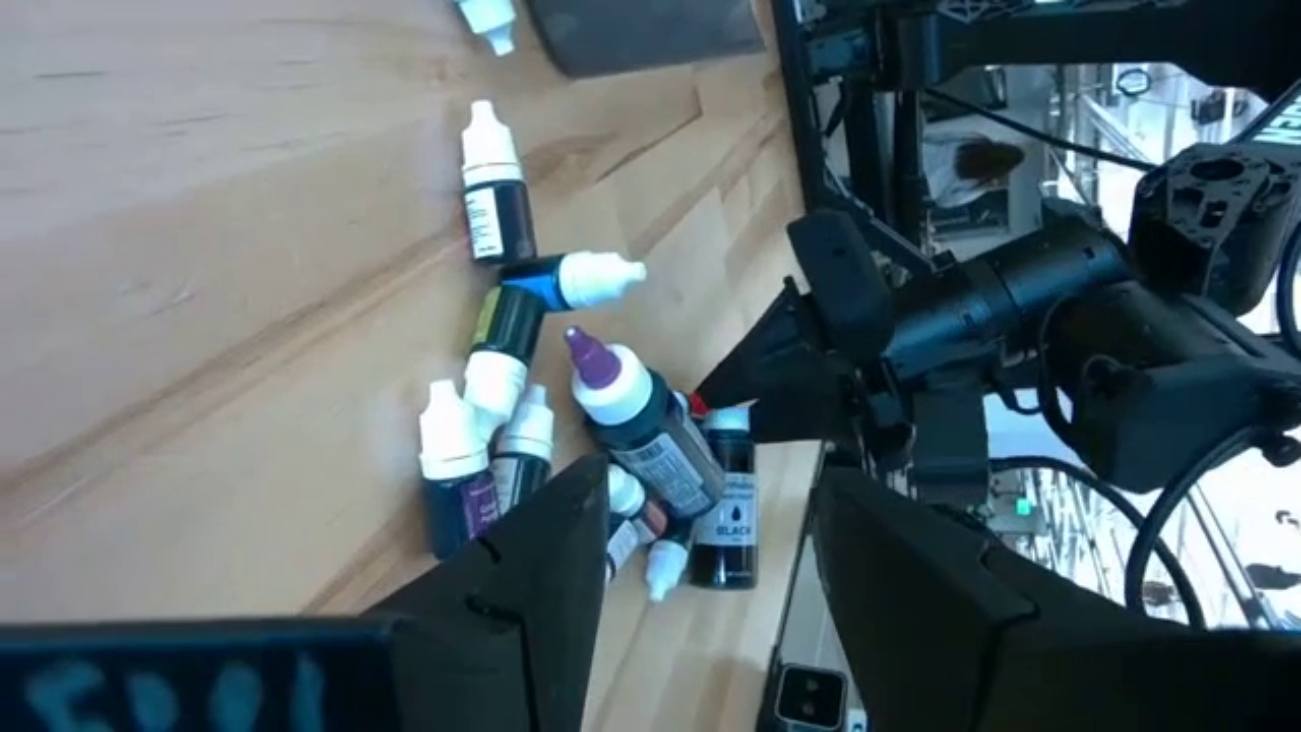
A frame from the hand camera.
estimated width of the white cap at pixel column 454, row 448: 0.011 metres.
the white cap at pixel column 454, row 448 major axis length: 0.022 metres.
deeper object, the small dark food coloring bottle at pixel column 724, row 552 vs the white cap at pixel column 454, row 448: The small dark food coloring bottle.
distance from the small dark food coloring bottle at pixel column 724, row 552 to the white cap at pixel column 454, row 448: 0.153 metres.
